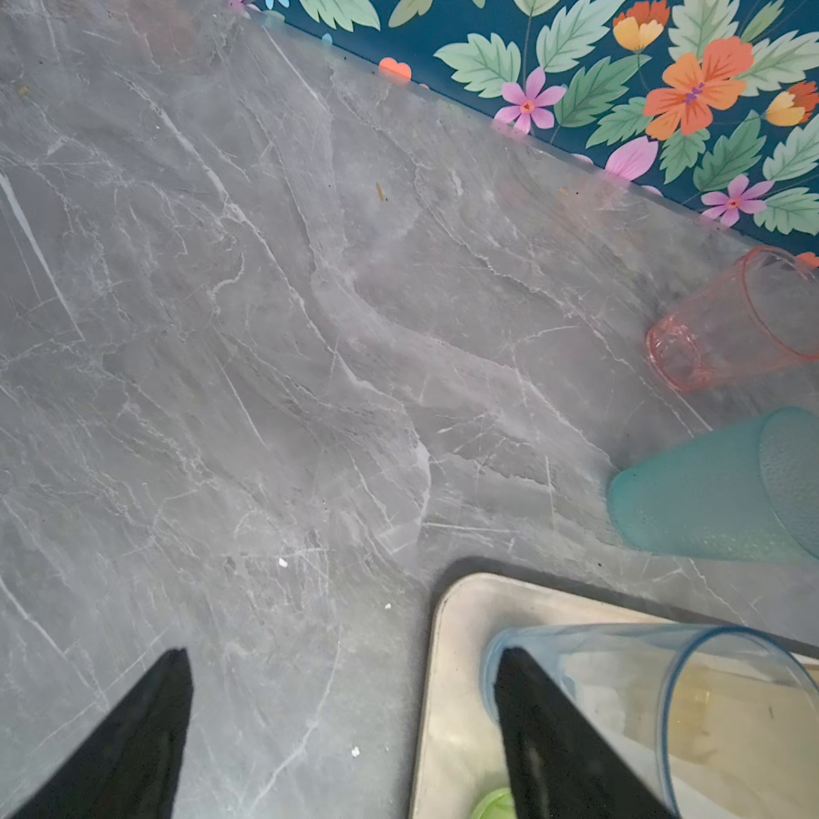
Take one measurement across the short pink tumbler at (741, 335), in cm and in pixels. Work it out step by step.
Physical size: about 7.3 cm
Opposite edges: (725, 271), (752, 375)
Apparent size = sqrt((752 - 725)^2 + (375 - 271)^2) = 107 px
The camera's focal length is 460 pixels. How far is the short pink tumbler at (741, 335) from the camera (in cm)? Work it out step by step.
Depth = focal length * physical size / apparent size = 460 * 7.3 / 107 = 31.4 cm
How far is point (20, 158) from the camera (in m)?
0.31
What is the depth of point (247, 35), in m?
0.39
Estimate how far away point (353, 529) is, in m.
0.29
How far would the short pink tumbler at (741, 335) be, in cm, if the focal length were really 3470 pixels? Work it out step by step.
Depth = focal length * physical size / apparent size = 3470 * 7.3 / 107 = 236.7 cm
